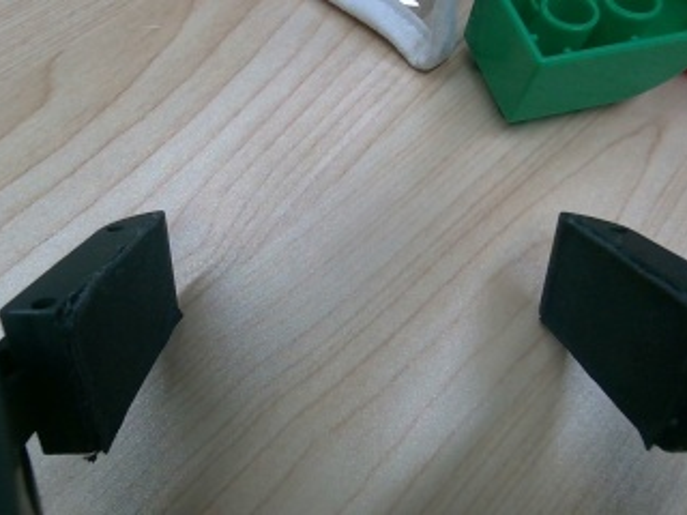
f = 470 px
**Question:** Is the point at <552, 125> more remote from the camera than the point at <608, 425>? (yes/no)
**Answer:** yes

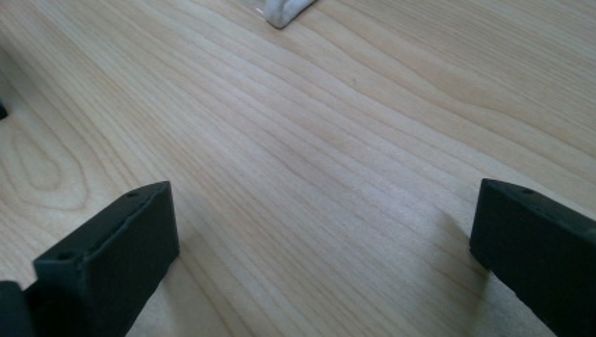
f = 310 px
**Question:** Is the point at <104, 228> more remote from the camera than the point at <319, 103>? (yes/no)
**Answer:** no

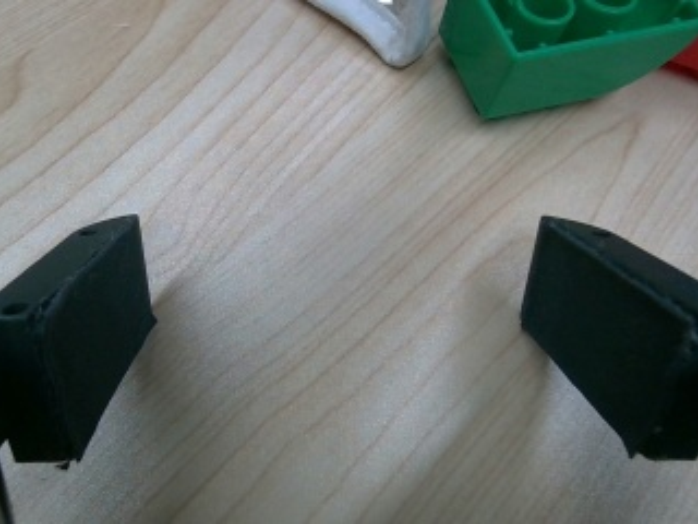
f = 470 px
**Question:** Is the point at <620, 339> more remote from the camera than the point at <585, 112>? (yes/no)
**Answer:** no

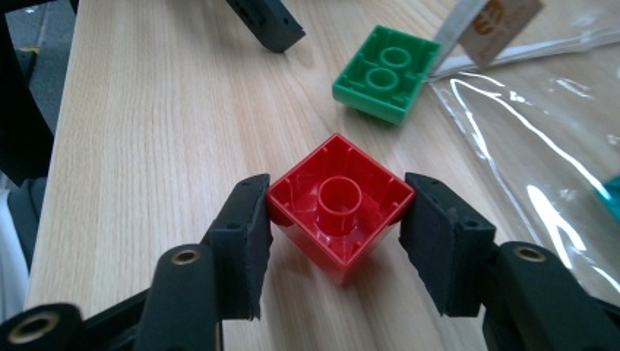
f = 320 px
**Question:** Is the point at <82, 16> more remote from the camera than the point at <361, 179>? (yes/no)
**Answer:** yes

